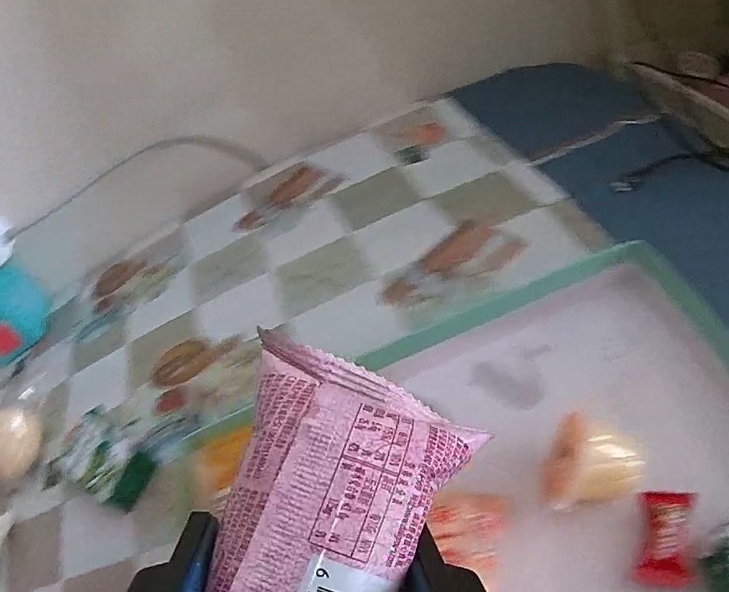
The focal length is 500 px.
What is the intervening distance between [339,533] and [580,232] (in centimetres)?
28.8

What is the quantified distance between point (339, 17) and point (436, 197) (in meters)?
0.213

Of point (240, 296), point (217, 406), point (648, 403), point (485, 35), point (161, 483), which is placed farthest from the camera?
point (485, 35)

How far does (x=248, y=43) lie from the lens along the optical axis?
41.2cm

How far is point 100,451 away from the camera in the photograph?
268mm

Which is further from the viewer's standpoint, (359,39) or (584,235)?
(359,39)

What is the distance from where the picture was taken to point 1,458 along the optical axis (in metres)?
0.286

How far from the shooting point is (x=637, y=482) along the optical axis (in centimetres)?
19.7

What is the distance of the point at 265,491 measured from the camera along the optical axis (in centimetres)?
9.3

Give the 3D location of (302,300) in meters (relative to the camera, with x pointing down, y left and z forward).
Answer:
(0.003, 0.042, 0.342)

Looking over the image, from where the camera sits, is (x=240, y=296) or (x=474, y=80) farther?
(x=474, y=80)

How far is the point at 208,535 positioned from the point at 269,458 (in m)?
0.022

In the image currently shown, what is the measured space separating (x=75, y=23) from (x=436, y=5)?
339mm

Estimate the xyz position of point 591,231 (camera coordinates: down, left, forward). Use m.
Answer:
(-0.050, -0.155, 0.314)

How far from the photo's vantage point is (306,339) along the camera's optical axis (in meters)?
0.316

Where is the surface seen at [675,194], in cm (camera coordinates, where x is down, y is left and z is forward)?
(-8.9, -23.7, 32.0)

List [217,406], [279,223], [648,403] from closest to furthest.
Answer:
[648,403] → [217,406] → [279,223]

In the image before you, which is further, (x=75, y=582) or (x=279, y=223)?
(x=279, y=223)

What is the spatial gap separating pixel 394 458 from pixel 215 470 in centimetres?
15.4

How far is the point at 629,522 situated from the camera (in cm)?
18.6

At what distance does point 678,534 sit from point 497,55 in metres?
0.495

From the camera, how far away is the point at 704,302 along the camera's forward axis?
0.255 metres

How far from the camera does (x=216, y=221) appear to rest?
1.468ft
